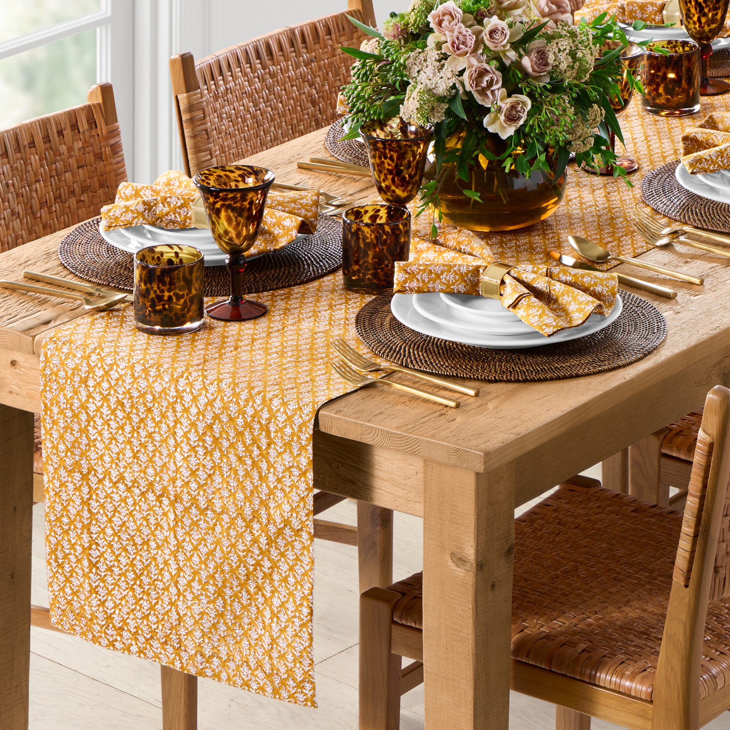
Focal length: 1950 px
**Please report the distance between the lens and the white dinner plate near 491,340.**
2.40 m

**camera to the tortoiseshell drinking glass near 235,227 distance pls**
2.49 m

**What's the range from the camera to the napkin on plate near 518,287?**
2.41 m

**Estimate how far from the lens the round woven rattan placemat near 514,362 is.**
2.38 m

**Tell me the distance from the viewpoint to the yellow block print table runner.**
2.41 m

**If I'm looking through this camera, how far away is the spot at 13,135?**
3.03 m

